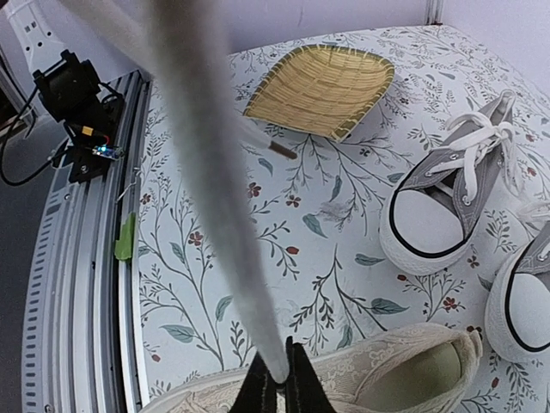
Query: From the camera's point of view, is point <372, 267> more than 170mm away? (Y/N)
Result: Y
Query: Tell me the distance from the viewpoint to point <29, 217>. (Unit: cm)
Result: 33.4cm
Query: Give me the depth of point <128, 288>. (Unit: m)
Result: 0.274m
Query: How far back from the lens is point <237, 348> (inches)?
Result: 8.5in
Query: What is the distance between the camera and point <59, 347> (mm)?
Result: 220mm
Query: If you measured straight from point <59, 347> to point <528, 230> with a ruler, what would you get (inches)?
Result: 20.0in
